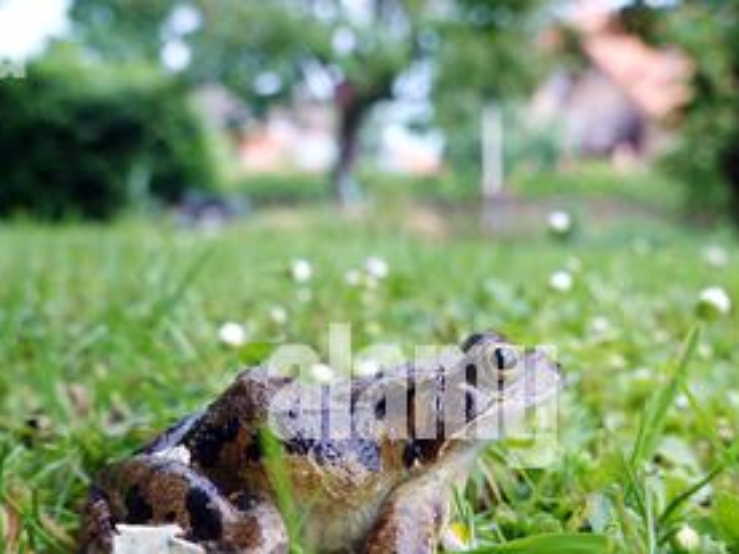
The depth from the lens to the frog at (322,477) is 7 in.
